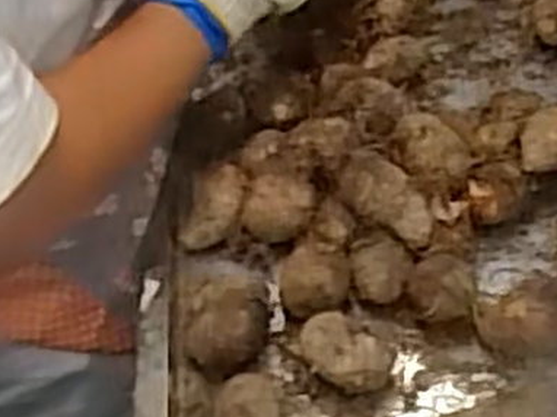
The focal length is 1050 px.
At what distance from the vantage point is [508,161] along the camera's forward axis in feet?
2.248

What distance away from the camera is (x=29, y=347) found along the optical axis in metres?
0.716

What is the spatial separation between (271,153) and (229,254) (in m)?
0.076

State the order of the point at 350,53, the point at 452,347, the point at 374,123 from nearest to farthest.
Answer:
the point at 452,347 < the point at 374,123 < the point at 350,53

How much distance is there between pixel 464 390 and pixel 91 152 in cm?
26.9

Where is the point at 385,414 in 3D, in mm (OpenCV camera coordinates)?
(62, 120, 605)

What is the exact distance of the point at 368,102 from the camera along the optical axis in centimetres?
70.9

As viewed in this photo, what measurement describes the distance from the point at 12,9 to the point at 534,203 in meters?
0.341

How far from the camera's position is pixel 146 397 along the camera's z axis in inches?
24.66

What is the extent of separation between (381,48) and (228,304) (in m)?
0.264

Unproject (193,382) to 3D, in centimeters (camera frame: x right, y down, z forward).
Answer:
(-5.1, 10.6, 64.5)

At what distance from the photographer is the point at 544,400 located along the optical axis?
1.863 feet

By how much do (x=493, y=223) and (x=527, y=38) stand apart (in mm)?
206

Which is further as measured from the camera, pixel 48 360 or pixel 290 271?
pixel 48 360

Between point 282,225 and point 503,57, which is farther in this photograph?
point 503,57

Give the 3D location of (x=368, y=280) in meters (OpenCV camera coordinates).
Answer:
(0.055, 0.045, 0.646)

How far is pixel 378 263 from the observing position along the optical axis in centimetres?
64.5

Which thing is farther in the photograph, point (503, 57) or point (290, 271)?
point (503, 57)

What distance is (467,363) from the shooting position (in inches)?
24.59

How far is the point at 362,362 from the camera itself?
599mm

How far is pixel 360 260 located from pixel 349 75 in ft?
0.527

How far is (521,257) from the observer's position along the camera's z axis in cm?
67.3

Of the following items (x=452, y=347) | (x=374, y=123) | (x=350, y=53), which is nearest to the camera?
(x=452, y=347)
